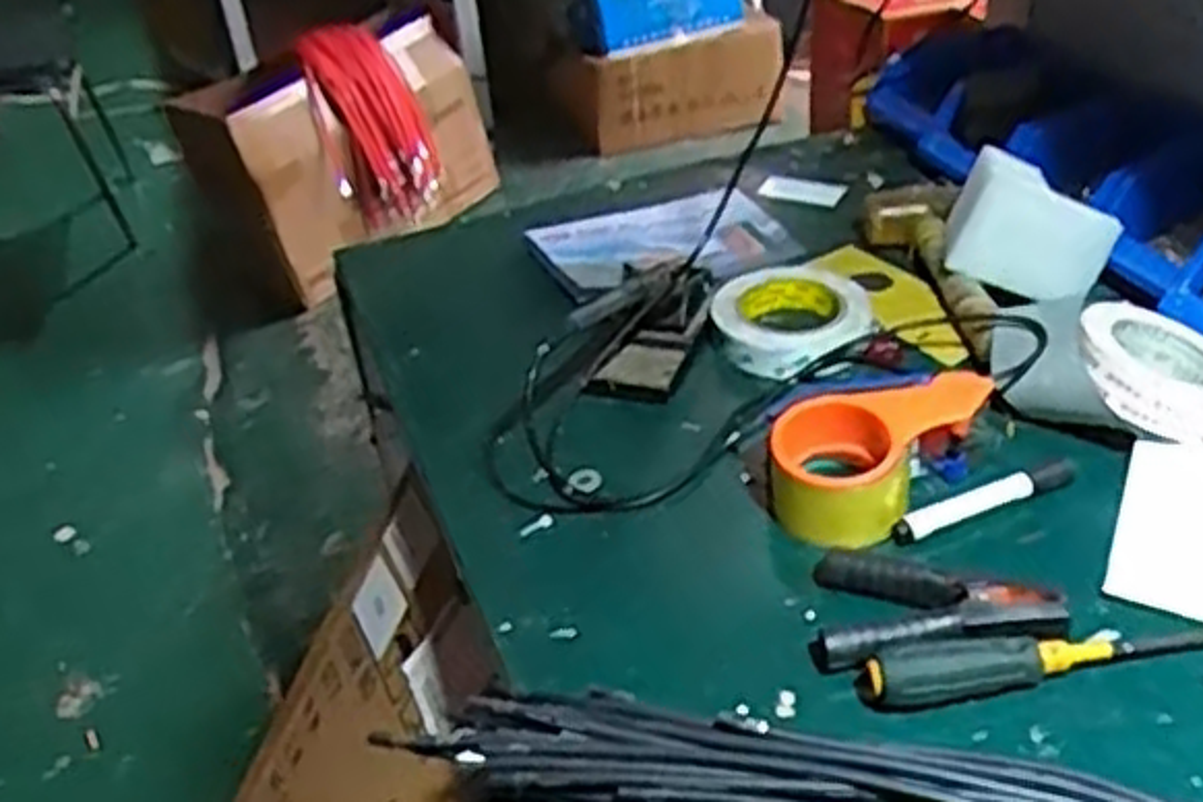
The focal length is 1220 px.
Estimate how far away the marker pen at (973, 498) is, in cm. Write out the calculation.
Opposite edges: (892, 535), (1075, 466)
Actual span across the view: about 12.4 cm
Apparent span = sqrt((1075 - 892)^2 + (535 - 466)^2) = 196 px
Depth = focal length * actual span / apparent span = 1220 * 12.4 / 196 = 77.2 cm
